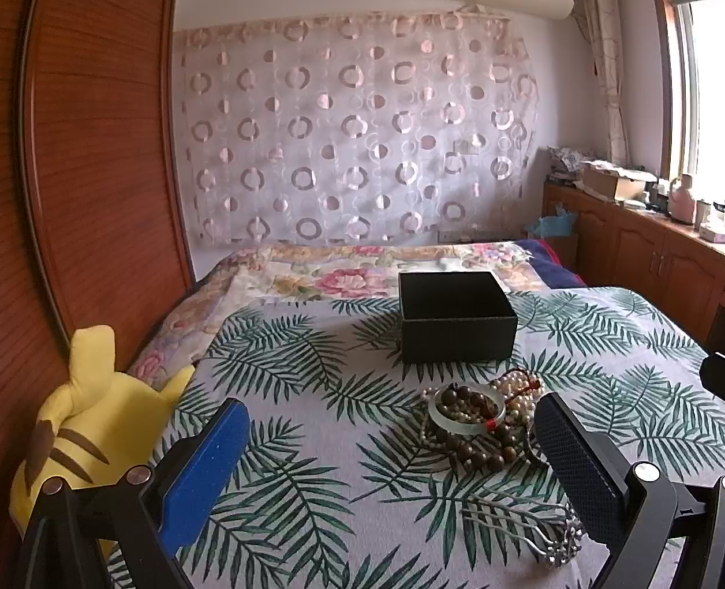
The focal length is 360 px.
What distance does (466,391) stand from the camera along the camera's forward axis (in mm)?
312

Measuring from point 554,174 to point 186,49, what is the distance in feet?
8.468

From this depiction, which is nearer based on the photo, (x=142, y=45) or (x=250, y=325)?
(x=250, y=325)

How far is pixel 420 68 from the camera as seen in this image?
1.816 meters

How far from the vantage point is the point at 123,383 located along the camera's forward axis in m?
0.520

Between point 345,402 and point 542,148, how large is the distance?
2.349 meters

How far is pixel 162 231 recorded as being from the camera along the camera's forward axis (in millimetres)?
1134

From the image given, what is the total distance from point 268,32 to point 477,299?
215.5 cm

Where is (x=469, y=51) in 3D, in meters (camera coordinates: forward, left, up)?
(1.754, -0.628, 1.516)

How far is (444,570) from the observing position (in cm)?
17.9

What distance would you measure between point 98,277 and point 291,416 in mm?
802

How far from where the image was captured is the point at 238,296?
3.718 ft

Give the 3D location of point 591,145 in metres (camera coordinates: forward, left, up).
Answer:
(1.909, -1.550, 1.041)

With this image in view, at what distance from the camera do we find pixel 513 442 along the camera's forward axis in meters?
0.263

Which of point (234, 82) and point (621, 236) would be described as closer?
point (621, 236)

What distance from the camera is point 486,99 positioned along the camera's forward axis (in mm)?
1882

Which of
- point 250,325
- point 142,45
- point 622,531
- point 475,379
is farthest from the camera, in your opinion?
point 142,45
